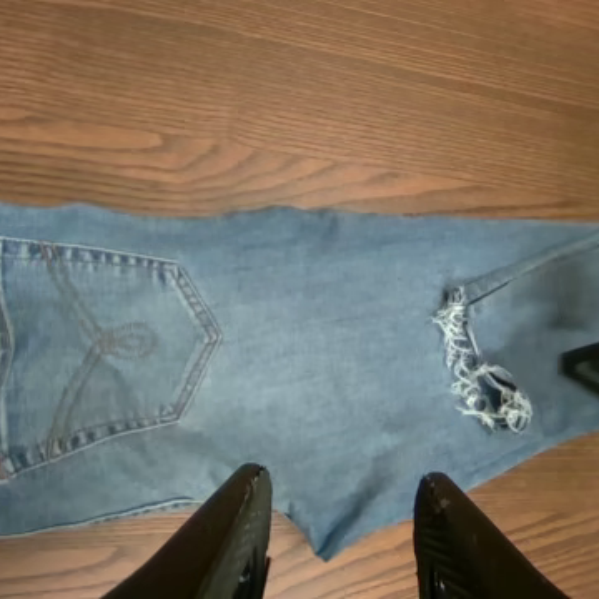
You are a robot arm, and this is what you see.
Is a left pan the correct fix for the back pocket being off-centre?
A. yes B. no
A
If the back pocket were knocked straight sideways toward the closer of the photo's left and right edges, which edge would it head for, left or right?
A. left B. right
A
